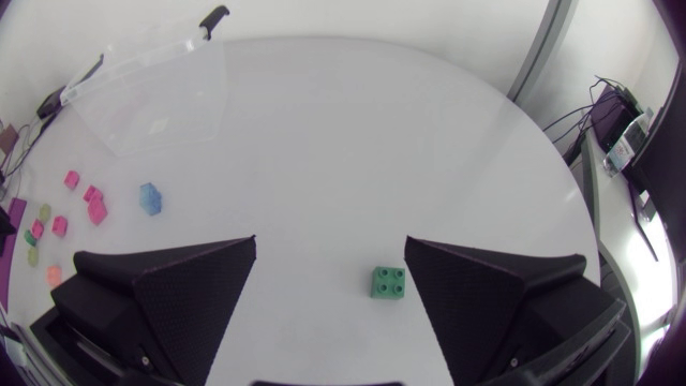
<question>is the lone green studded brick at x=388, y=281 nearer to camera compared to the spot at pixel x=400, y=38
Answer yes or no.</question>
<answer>Yes.</answer>
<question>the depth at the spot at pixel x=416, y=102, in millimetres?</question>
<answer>Maybe 434 millimetres.</answer>
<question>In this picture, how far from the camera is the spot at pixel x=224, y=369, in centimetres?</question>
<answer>About 17.5 centimetres.</answer>
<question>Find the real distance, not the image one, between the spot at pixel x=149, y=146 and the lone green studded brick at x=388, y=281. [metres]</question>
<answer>About 0.432 metres, straight-line.</answer>
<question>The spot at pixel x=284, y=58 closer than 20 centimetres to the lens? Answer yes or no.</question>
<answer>No.</answer>
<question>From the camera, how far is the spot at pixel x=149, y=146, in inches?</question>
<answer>About 13.5 inches from the camera.</answer>
